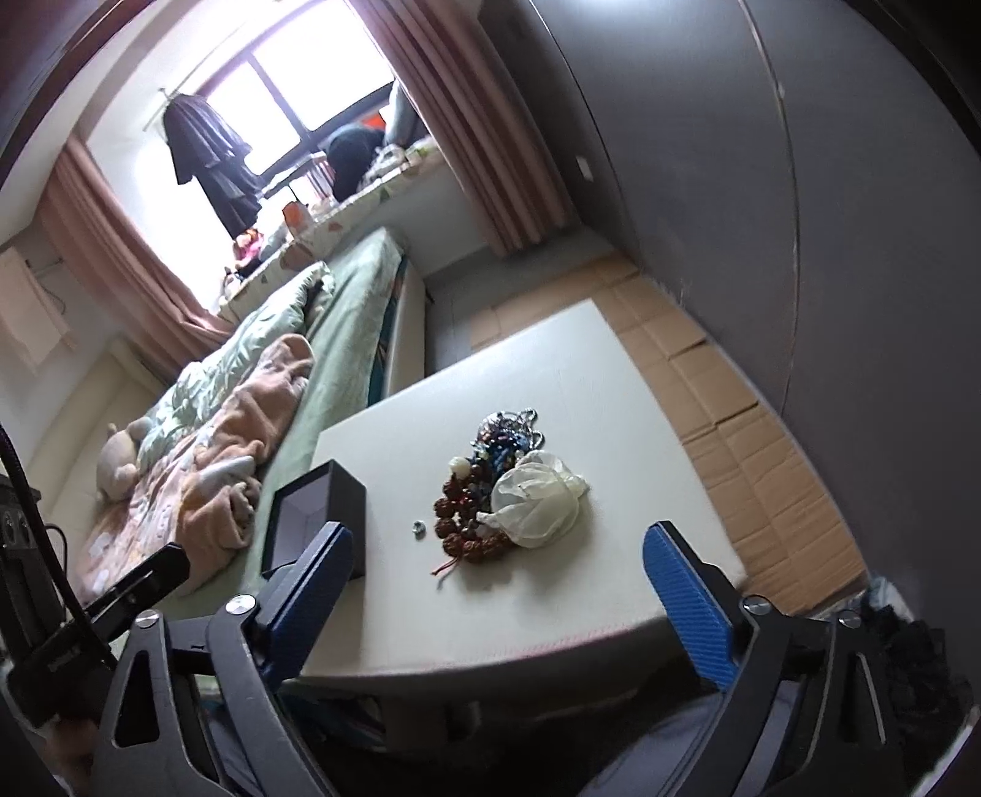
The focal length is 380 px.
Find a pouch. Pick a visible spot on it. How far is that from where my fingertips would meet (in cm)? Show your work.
Where the fingertips would meet: at (499, 526), depth ≈ 12.9 cm
Pouch: at (538, 500), depth ≈ 27.4 cm
Ahead = object depth - fingertip depth = 27.4 - 12.9 = 14.5 cm
Right of the fingertips ≈ 3.0 cm
Down from the fingertips ≈ 2.1 cm
Total distance = √(ahead² + right² + down²) = √(14.5² + 3.0² + 2.1²) = 15.0 cm
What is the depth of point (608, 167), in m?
0.943
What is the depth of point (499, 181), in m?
1.408
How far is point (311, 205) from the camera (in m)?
2.067
